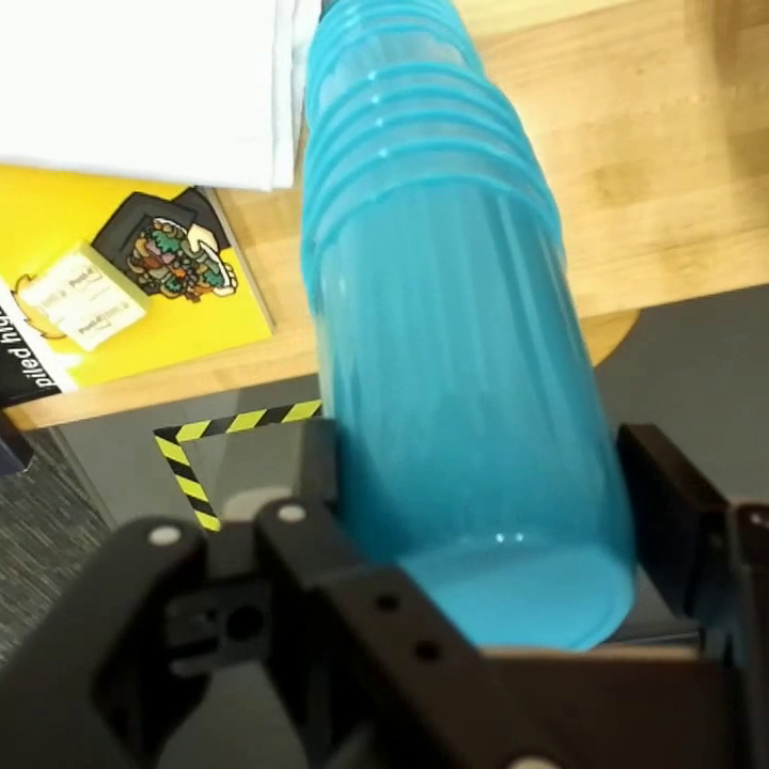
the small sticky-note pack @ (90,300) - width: 0.052 metres.
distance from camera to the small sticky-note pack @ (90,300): 0.438 metres.
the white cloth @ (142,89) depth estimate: 0.354 metres.
